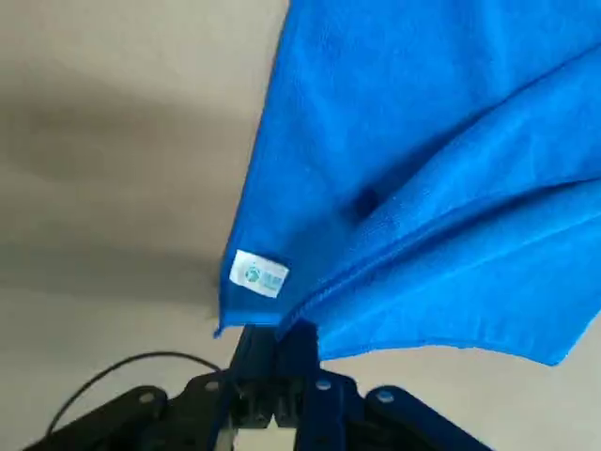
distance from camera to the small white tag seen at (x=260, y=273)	23.0 centimeters.
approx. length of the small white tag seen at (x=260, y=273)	3.6 centimeters.
